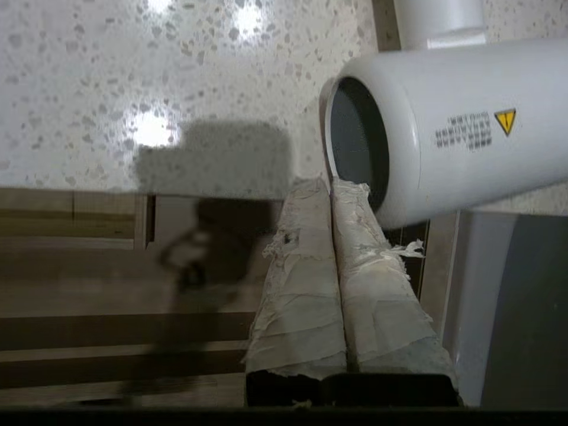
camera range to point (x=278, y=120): 176 millimetres.
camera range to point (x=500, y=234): 525 millimetres.
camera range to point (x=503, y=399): 550 millimetres.
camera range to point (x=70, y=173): 155 millimetres.
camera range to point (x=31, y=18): 143 millimetres.
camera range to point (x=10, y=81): 144 millimetres.
